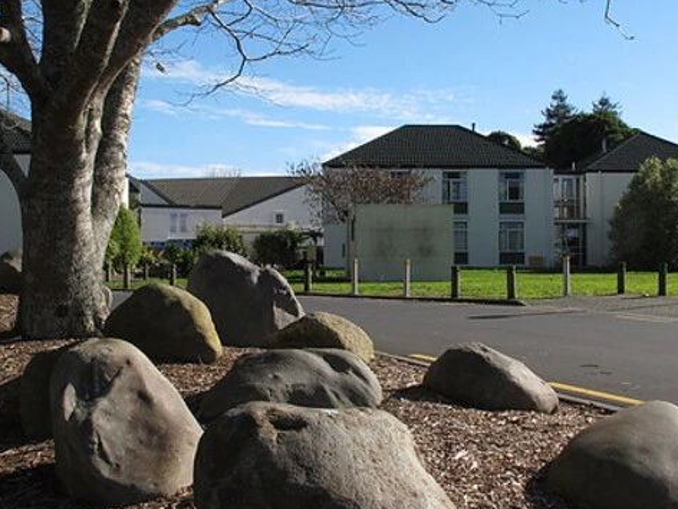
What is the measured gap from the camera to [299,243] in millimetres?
42661

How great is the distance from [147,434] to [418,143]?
47736mm

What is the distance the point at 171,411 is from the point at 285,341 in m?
2.55

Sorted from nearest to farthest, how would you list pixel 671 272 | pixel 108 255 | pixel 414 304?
1. pixel 414 304
2. pixel 108 255
3. pixel 671 272

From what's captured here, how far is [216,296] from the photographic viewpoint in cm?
839

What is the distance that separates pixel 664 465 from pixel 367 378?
6.67 ft

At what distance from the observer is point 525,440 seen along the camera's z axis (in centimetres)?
524

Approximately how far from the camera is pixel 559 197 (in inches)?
2109

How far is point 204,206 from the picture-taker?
70.8 meters

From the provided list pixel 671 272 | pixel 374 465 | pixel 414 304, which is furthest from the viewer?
pixel 671 272

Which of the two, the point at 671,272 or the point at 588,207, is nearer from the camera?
the point at 671,272

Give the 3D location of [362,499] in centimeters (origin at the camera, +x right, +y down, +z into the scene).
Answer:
(10, 101, 339)

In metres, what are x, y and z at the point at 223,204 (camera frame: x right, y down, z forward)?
(-10.68, -4.57, 77.02)

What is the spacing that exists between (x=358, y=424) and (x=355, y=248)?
92.7 ft

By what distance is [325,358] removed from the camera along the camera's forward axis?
5.62 meters

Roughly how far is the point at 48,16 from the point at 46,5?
0.19 metres

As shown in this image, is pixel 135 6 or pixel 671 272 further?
pixel 671 272

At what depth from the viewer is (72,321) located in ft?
25.2

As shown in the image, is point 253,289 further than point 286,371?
Yes

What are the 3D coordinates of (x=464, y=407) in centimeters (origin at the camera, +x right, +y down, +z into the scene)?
(93, 113, 611)

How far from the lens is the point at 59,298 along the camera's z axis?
7649 mm

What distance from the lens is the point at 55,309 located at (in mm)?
7644

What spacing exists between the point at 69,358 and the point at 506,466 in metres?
2.57
